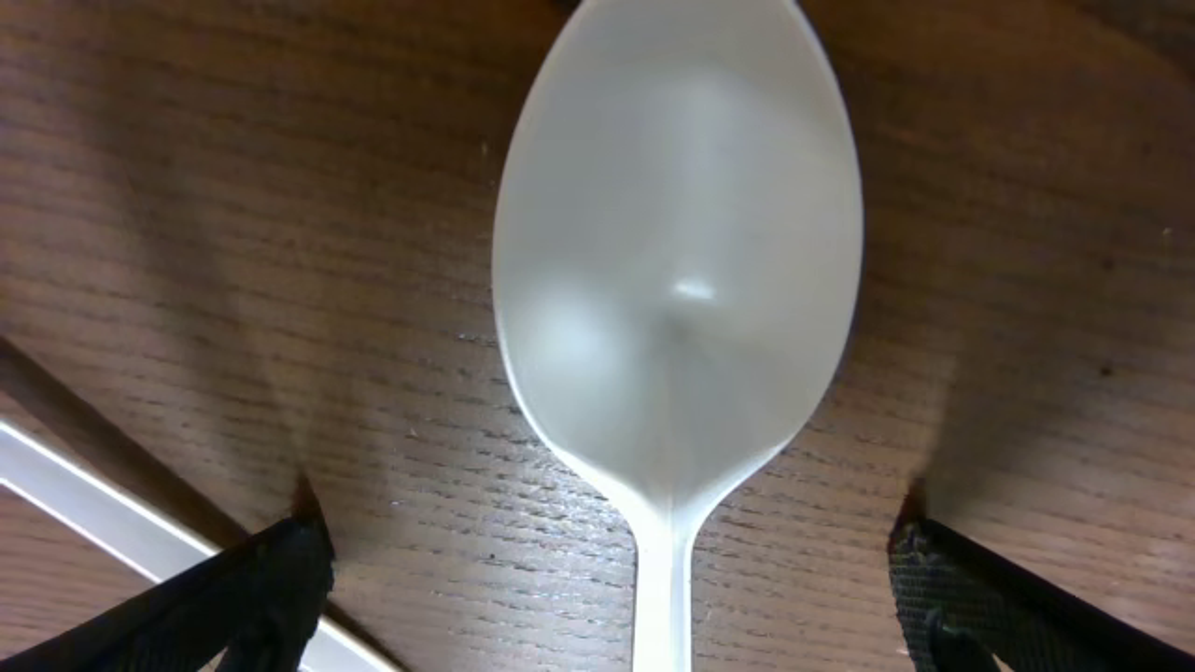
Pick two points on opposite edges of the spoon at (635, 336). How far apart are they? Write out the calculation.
Physical span ~ 4.0 cm
Edge pixels: (499, 336), (844, 336)
Span in pixels = 844 - 499 = 345 px
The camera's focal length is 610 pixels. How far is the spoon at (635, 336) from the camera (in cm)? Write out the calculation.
Depth = focal length * physical span / span in pixels = 610 * 4.0 / 345 = 7.1 cm
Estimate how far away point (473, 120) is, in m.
0.064
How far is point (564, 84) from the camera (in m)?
0.060
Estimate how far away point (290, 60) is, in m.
0.062
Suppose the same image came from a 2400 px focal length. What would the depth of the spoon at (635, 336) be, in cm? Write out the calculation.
Depth = focal length * physical span / span in pixels = 2400 * 4.0 / 345 = 27.8 cm
